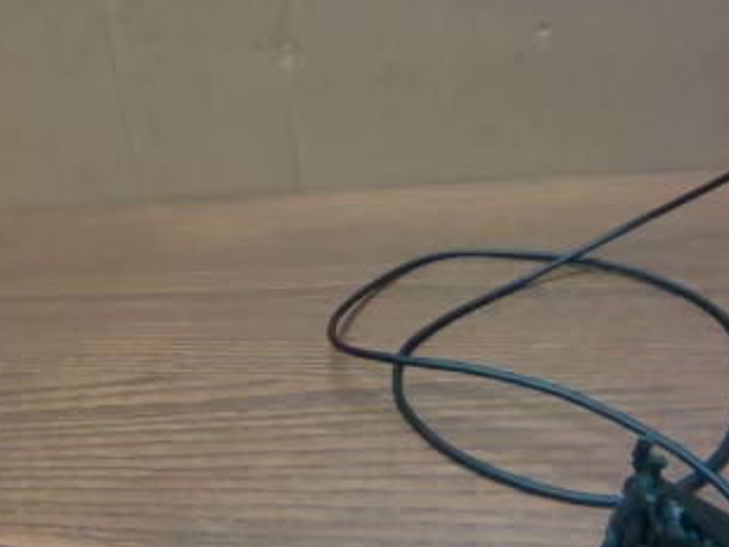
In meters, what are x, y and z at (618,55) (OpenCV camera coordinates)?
(0.178, -0.156, 0.571)

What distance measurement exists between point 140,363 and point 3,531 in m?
0.131

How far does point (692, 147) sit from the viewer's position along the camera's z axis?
23.54 inches

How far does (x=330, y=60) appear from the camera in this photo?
59.6 cm

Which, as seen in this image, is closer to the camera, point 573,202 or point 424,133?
point 573,202

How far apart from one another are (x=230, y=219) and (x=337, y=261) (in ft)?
0.420

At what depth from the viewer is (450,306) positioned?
0.474 metres

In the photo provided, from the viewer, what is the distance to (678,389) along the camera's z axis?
0.394m

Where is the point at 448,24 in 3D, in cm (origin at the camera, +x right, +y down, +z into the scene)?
(6.0, -18.4, 57.3)

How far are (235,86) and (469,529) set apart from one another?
413mm

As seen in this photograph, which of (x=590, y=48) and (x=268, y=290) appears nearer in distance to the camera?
(x=268, y=290)

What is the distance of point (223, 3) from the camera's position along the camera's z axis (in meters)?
0.585

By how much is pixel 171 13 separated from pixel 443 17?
8.42 inches

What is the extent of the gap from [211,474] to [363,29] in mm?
362

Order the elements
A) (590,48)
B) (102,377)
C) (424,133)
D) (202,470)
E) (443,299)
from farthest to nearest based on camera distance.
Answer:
(424,133), (590,48), (443,299), (102,377), (202,470)

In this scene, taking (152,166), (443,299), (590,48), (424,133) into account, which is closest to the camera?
(443,299)

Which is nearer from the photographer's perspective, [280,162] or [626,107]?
[626,107]

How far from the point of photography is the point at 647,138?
598 millimetres

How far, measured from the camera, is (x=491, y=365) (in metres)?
0.420

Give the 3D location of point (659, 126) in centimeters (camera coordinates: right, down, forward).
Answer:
(21.1, -10.8, 59.3)

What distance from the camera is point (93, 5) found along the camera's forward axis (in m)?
0.597

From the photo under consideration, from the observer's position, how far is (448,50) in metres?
0.583

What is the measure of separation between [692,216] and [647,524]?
48.4 cm
